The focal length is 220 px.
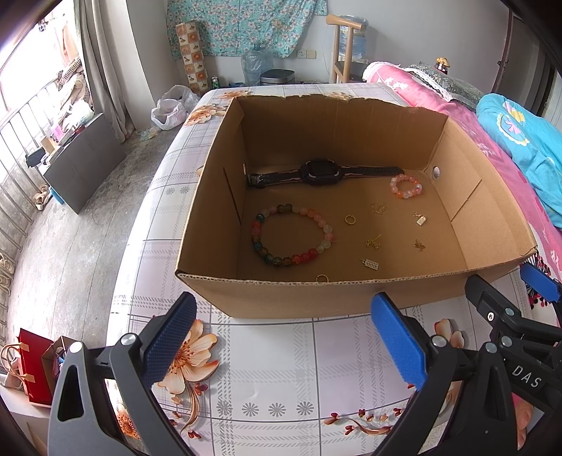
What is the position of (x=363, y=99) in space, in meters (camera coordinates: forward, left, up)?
(0.210, -0.099, 0.167)

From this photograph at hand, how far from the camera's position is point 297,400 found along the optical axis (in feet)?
0.501

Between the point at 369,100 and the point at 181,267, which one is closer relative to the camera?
the point at 181,267

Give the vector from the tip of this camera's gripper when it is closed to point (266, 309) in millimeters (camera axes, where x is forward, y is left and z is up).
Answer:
(21, 11, -18)

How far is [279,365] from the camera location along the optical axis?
0.171 meters

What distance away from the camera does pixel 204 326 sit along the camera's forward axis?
0.191 meters

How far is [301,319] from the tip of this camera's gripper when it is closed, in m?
0.079

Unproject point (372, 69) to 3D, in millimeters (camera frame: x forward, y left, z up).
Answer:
(606, -359, 661)

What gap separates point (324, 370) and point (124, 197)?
4.162 ft

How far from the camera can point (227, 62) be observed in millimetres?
1423

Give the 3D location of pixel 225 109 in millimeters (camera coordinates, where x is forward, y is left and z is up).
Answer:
(429, 129, 297)

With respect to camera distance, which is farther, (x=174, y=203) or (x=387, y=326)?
(x=174, y=203)

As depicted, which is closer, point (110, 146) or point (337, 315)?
point (337, 315)

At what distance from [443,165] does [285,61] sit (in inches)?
74.74

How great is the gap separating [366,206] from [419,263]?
98 mm

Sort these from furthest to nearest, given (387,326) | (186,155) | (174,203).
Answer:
1. (186,155)
2. (174,203)
3. (387,326)

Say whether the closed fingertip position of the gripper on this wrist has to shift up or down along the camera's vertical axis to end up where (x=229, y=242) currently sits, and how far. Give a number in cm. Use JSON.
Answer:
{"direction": "up", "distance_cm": 2.9}

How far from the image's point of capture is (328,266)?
219 millimetres

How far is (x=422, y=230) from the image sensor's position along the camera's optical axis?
23.5cm

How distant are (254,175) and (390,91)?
535 mm

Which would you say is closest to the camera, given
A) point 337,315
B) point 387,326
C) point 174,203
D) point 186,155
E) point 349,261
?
point 387,326

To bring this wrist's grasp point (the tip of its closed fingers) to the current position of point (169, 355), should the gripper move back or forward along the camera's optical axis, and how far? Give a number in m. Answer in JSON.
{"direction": "back", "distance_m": 0.058}

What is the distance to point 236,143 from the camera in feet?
0.736

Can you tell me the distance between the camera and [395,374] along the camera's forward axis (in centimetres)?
15.7

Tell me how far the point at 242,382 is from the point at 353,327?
116 mm

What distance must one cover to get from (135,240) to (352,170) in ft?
1.043

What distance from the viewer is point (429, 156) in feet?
0.884
